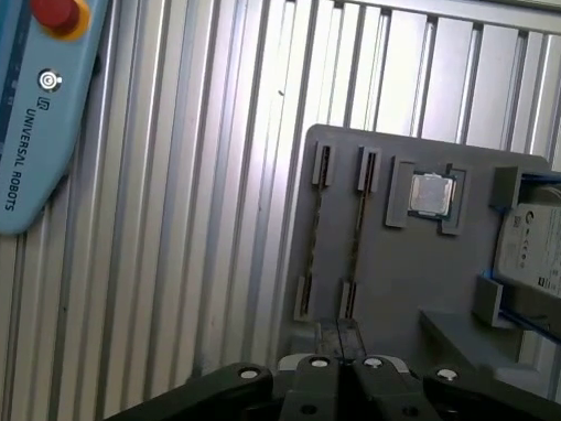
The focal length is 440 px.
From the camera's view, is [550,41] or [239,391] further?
[550,41]

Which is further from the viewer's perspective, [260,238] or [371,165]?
[260,238]

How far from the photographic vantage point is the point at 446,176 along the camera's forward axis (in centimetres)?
34.6

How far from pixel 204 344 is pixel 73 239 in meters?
0.143

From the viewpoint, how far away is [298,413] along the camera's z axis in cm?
8.6

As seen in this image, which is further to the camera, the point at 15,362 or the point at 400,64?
the point at 15,362

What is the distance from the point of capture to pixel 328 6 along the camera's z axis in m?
0.356

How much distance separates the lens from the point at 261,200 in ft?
1.213

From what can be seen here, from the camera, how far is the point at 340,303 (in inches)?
13.85

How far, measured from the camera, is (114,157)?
1.215ft

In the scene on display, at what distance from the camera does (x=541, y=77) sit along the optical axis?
1.168 ft

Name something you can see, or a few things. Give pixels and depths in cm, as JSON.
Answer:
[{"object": "slatted bench", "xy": [204, 219], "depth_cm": 37.2}, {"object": "grey fixture tray", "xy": [397, 306], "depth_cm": 36.4}, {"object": "ram", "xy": [360, 230], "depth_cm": 35.7}]

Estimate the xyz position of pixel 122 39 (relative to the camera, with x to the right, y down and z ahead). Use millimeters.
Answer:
(-129, -140, 363)

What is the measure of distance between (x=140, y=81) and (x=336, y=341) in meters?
0.303

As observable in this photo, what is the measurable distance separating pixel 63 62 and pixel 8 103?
54mm

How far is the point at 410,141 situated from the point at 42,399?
38.7cm

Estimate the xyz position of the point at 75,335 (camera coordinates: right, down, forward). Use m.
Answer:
(-0.176, 0.108, 0.382)

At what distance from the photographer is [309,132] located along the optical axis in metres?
0.358
